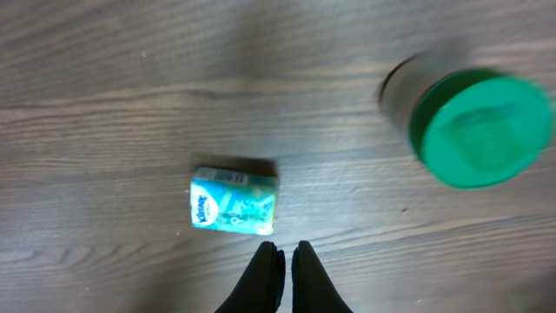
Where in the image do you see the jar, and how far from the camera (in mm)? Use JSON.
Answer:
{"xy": [473, 126], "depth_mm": 149}

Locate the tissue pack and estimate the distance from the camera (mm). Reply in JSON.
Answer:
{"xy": [235, 200], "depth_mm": 244}

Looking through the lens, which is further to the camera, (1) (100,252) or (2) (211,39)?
(1) (100,252)

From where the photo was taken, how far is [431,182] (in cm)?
26.2

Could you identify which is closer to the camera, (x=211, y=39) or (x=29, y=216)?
(x=211, y=39)

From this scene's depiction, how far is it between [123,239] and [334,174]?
238 mm

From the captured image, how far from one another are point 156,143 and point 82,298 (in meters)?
0.261

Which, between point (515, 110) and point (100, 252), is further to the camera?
point (100, 252)

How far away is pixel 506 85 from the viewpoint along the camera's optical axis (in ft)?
0.453

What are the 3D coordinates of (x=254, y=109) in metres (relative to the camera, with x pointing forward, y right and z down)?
(0.236, -0.021, -0.039)

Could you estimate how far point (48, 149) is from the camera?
0.259m

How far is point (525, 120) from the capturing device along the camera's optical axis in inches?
5.74

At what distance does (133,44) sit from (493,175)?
26.0 centimetres

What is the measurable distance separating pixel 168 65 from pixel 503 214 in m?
0.339

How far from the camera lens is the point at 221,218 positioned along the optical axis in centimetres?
25.2

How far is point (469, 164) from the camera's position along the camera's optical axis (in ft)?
0.522

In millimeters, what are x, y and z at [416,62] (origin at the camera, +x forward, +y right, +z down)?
(206, 101, -70)

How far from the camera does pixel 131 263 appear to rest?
324 mm

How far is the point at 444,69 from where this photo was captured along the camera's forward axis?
6.81 inches
